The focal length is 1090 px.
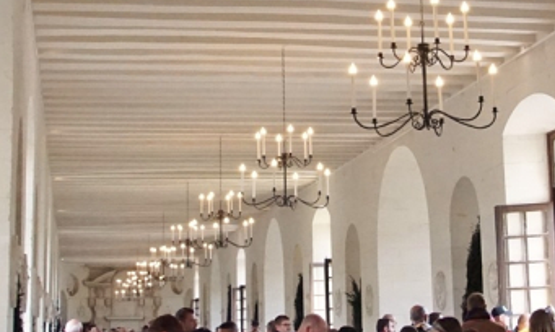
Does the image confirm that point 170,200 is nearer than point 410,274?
No

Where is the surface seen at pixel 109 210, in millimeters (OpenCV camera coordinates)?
(-3954, 1059, 26615)

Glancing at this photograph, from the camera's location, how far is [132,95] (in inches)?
522

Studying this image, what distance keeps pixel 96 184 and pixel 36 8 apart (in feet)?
39.6

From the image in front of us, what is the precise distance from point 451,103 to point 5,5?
26.2 feet

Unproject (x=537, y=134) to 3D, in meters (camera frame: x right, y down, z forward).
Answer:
(2.91, -0.35, 12.06)

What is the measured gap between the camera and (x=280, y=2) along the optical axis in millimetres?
9459

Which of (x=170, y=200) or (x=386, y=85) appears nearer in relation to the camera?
(x=386, y=85)

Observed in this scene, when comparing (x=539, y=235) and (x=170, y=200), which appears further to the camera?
(x=170, y=200)

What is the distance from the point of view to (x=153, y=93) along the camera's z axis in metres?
13.2

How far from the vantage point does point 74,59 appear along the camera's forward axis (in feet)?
37.2

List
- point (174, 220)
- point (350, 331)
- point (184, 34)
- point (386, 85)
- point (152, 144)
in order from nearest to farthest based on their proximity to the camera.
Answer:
point (350, 331) → point (184, 34) → point (386, 85) → point (152, 144) → point (174, 220)

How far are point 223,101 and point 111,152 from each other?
433cm

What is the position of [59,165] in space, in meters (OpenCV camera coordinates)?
(-3.62, -0.02, 18.79)

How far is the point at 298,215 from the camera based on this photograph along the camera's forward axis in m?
22.8

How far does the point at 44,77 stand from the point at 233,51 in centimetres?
235

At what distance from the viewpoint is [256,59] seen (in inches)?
453

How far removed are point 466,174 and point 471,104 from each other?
2.82ft

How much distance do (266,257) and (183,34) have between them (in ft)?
53.0

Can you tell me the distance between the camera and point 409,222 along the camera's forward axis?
17.3 metres

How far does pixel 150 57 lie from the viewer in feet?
37.0

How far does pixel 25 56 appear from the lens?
8.39 m

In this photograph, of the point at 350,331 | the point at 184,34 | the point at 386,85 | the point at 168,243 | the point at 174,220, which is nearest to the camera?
the point at 350,331
